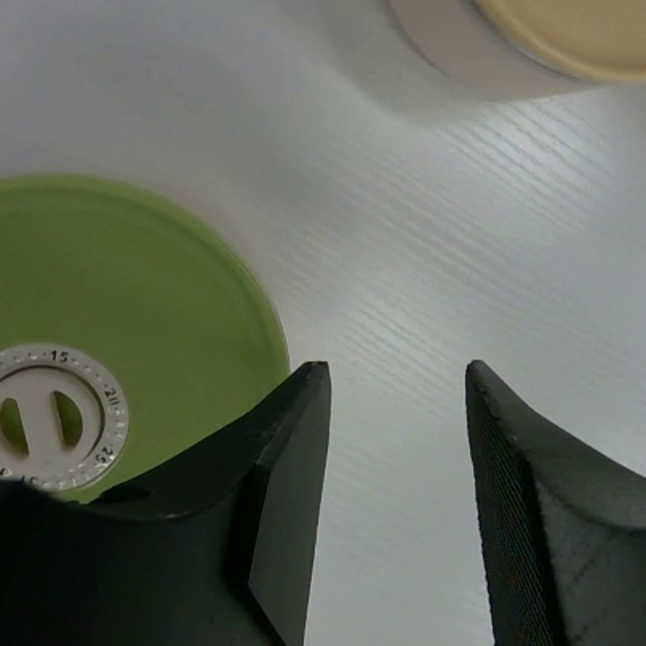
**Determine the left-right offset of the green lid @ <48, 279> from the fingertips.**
left by 8.7 cm

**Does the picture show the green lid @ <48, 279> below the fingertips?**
no

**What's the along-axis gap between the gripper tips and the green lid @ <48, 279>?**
2.2 cm

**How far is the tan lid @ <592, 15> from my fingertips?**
11.4 cm

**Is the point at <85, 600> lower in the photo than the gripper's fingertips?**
yes

